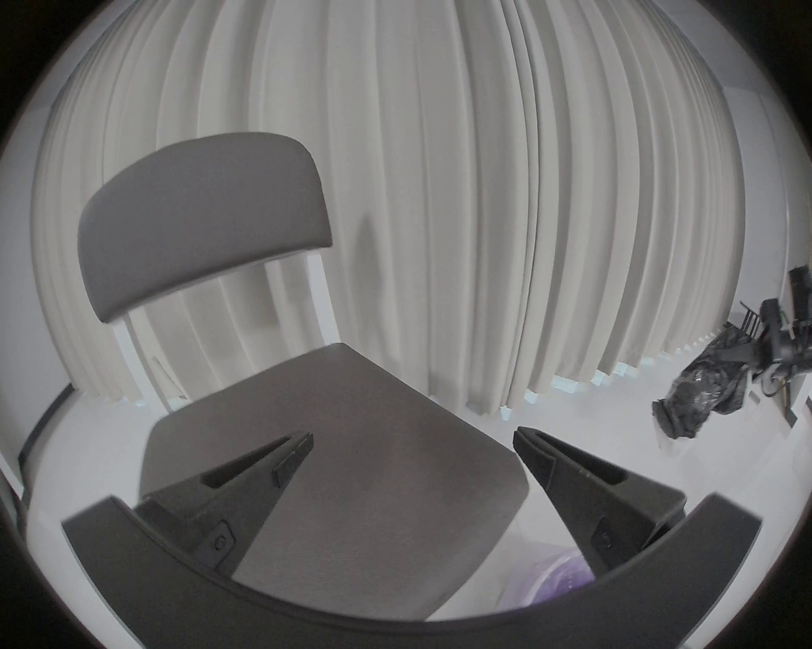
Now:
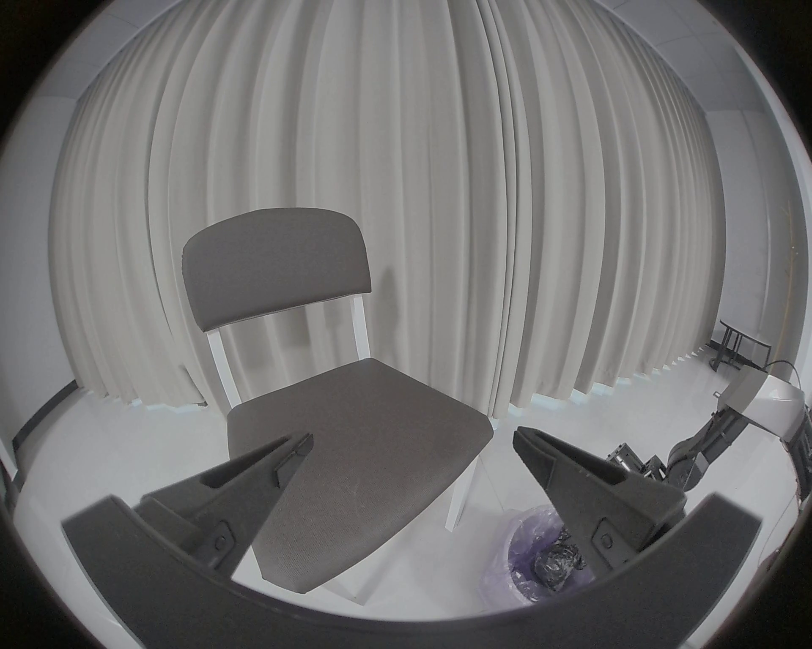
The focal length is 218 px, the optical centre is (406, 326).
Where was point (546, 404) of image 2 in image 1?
[565, 387]
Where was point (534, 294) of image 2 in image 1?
[560, 254]
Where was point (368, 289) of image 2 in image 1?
[326, 242]
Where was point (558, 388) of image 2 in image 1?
[581, 369]
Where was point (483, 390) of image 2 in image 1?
[496, 374]
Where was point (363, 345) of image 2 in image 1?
[327, 324]
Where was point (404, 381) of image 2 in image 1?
[379, 382]
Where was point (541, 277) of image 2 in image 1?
[570, 233]
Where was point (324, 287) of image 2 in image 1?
[255, 243]
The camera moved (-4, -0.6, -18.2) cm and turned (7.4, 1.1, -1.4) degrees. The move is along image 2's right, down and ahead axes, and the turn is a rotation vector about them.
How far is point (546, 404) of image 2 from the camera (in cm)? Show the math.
Same point in image 1: (565, 387)
Lens distortion: too large to triangulate
Depth by eye ≈ 95.4 cm
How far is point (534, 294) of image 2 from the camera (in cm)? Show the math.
Same point in image 1: (560, 254)
Lens distortion: too large to triangulate
Depth by eye ≈ 76.6 cm
